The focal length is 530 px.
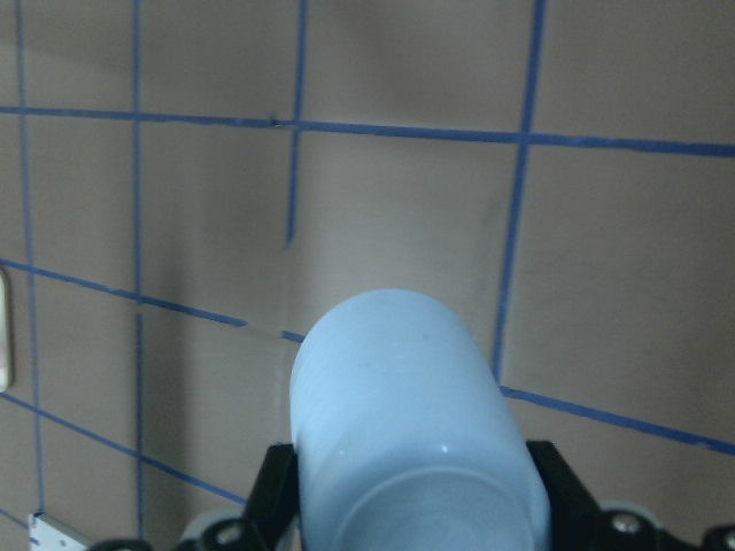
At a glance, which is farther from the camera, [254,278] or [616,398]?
[254,278]

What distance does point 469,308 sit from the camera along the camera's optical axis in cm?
52.0

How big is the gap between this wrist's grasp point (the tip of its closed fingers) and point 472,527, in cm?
4.5

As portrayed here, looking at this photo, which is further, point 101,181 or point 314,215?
point 101,181

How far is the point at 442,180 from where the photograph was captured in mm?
514

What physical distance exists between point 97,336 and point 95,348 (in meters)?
0.018

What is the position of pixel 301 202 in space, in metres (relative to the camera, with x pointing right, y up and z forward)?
(-0.075, 0.080, 0.587)

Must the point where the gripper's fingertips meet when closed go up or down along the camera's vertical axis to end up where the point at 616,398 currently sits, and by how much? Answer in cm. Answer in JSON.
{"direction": "down", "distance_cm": 5.1}

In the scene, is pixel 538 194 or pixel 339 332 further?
pixel 538 194

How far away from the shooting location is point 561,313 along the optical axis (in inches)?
18.96

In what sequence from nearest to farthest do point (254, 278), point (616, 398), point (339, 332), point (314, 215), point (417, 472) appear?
point (417, 472)
point (339, 332)
point (616, 398)
point (314, 215)
point (254, 278)

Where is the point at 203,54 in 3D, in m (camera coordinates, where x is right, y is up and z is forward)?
(-0.192, 0.256, 0.618)

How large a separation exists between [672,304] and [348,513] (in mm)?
415

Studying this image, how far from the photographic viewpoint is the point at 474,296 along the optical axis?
51.5cm

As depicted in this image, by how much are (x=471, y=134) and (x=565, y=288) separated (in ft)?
0.540

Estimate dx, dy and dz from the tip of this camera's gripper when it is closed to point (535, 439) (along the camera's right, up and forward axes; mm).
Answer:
(146, -98, 348)

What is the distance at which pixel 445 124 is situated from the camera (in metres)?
0.505

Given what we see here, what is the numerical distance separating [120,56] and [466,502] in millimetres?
734

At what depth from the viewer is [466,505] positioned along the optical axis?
115mm

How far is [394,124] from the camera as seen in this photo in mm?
527

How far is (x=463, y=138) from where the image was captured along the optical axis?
499 millimetres

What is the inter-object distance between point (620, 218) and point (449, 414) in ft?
1.271

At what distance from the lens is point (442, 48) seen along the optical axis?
49.6 cm

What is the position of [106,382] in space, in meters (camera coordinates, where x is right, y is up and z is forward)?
(-0.385, -0.157, 0.780)

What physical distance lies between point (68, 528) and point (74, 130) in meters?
0.640

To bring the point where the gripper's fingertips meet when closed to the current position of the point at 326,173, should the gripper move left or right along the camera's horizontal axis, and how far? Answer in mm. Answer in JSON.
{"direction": "left", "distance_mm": 58}

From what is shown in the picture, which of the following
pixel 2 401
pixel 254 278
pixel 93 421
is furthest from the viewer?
pixel 2 401
